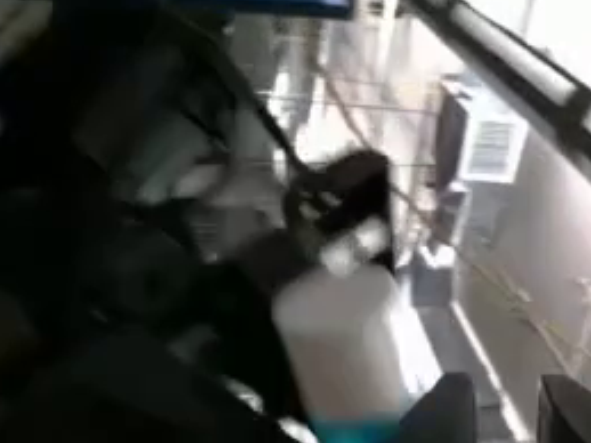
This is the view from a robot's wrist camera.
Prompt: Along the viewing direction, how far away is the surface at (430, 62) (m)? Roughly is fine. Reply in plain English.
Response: 4.46 metres or so.

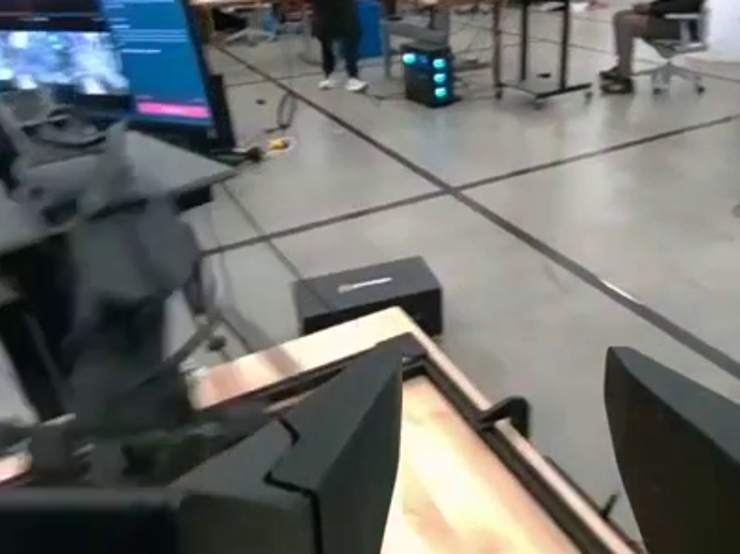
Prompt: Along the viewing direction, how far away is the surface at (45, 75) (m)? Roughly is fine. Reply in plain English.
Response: 1.15 metres or so.

